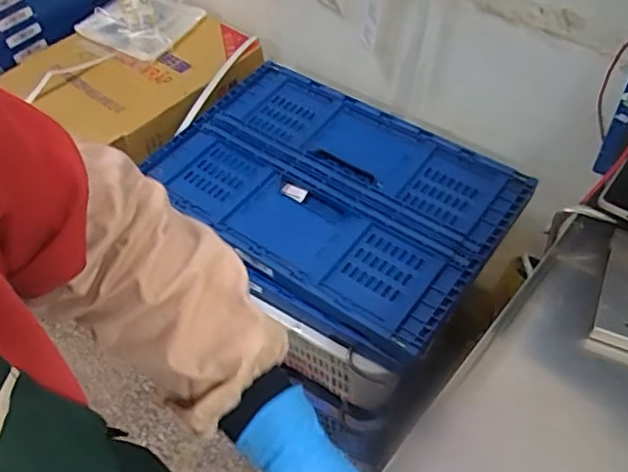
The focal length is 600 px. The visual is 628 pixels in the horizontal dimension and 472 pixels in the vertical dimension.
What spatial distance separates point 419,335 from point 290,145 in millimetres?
438

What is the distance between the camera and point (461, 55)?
99.9 centimetres

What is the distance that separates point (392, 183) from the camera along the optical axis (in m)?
1.03

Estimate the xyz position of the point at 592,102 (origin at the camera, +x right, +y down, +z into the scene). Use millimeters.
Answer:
(418, -200, 889)

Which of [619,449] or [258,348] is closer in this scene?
[258,348]

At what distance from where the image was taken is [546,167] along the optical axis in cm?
101.7

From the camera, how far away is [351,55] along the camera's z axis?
114.9 centimetres

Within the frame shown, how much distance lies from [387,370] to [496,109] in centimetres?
48.1

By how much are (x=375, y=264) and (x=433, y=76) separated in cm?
37.3

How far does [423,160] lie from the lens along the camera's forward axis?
1.06m

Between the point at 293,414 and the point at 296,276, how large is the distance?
19.59 inches

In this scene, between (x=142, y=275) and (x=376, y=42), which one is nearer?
(x=142, y=275)

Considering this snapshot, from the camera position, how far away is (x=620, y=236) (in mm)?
667

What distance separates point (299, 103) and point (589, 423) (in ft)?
2.55

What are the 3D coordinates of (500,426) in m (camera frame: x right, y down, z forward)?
(0.181, 0.184, 0.579)

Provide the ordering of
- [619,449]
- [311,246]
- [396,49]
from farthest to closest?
[396,49] > [311,246] > [619,449]

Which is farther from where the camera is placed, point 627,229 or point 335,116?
point 335,116

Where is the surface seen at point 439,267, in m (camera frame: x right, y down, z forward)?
(0.193, 0.048, 0.914)

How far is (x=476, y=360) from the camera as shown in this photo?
0.61 meters

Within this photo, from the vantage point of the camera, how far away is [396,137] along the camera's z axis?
1.09 metres

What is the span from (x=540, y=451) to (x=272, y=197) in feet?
1.98

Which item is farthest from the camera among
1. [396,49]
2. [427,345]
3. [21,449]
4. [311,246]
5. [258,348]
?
[396,49]

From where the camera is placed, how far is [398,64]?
1096mm
